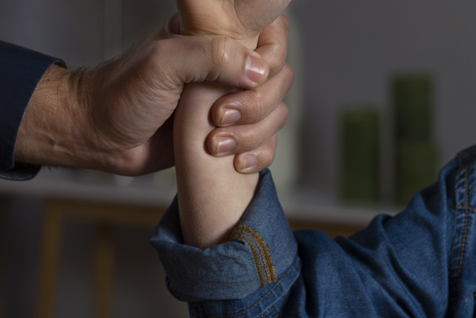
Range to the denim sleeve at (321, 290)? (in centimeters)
84.6
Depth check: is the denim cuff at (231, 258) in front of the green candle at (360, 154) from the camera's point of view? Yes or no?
Yes.
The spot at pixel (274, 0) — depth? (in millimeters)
815
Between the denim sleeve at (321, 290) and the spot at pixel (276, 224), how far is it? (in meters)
0.066
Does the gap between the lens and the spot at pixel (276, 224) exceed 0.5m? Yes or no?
Yes.
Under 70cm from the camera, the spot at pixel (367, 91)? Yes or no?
No.
